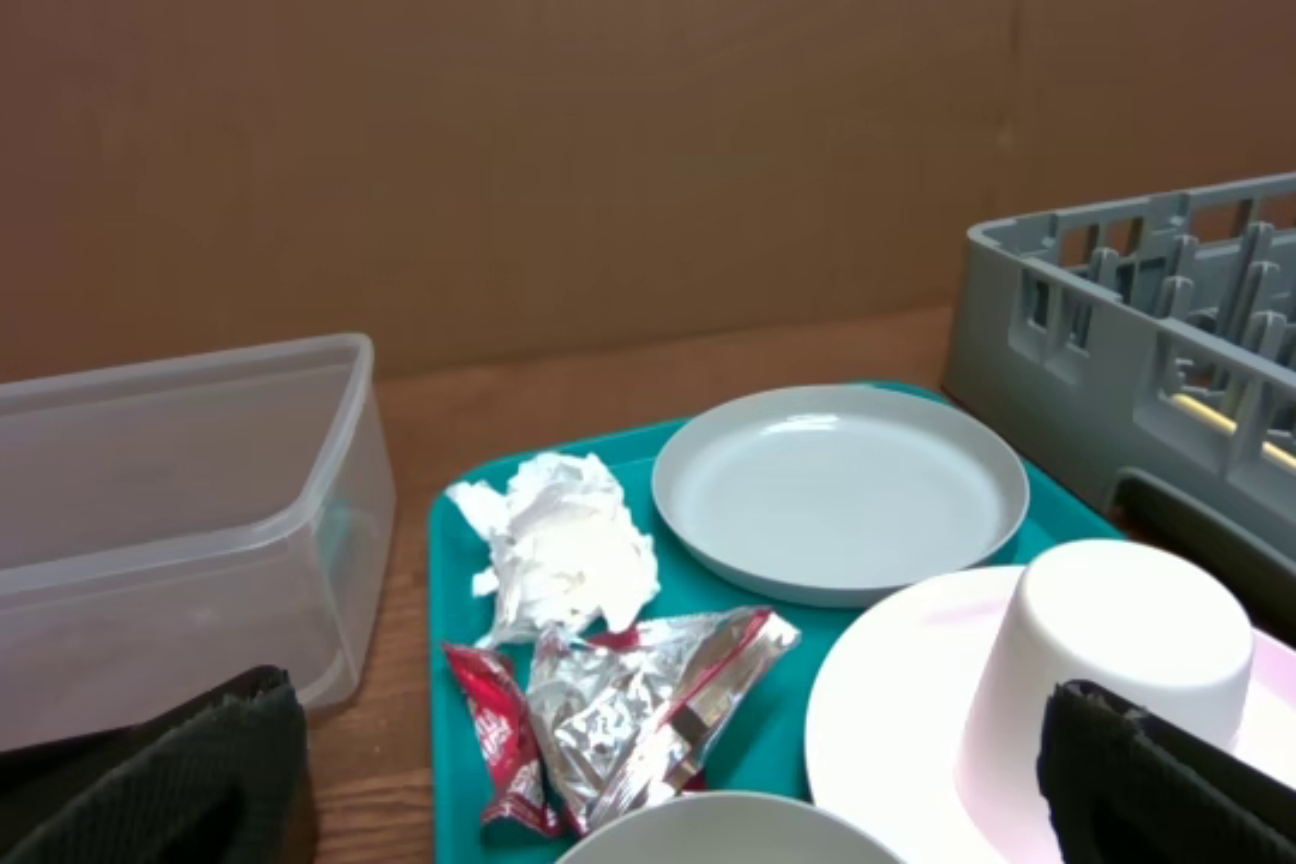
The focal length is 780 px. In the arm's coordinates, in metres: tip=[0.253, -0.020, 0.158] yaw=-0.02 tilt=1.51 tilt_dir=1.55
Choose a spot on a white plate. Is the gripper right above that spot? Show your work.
White plate: pixel (841, 490)
Spot straight below the gripper: below the picture
Error right in the picture ~ 0.077 m
Error up in the picture ~ 0.285 m
Picture right, in the arm's axes = (cos(yaw), sin(yaw)) = (cos(-0.02), sin(-0.02)) = (1.000, -0.020)
Picture up, in the arm's axes = (-sin(yaw), cos(yaw)) = (0.020, 1.000)
Move = error right * picture right + error up * picture up = 0.077 * (1.000, -0.020) + 0.285 * (0.020, 1.000) = (0.083, 0.283) m
New position = tip + move = (0.253, -0.020) + (0.083, 0.283) = (0.336, 0.263) m
Length of the move = sqrt(0.083**2 + 0.283**2) = 0.295 m
Lined up (within 0.02 m)? 0.295 >= 0.02, so no
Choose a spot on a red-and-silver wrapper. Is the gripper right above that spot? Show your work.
Red-and-silver wrapper: pixel (637, 692)
Spot straight below the gripper: below the picture
Error right in the picture ~ -0.024 m
Error up in the picture ~ 0.129 m
Picture right, in the arm's axes = (cos(yaw), sin(yaw)) = (cos(-0.02), sin(-0.02)) = (1.000, -0.020)
Picture up, in the arm's axes = (-sin(yaw), cos(yaw)) = (0.020, 1.000)
Move = error right * picture right + error up * picture up = -0.024 * (1.000, -0.020) + 0.129 * (0.020, 1.000) = (-0.021, 0.129) m
New position = tip + move = (0.253, -0.020) + (-0.021, 0.129) = (0.232, 0.109) m
Length of the move = sqrt((-0.021)**2 + 0.129**2) = 0.131 m
Lined up (within 0.02 m)? 0.131 >= 0.02, so no
